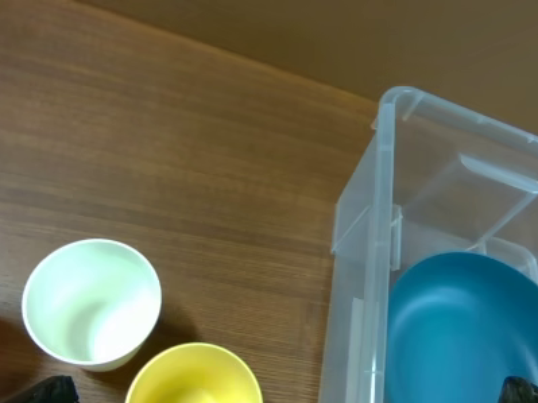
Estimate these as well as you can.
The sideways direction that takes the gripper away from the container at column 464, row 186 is left.
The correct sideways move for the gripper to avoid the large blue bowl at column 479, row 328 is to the left.
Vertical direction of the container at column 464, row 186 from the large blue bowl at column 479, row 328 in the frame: up
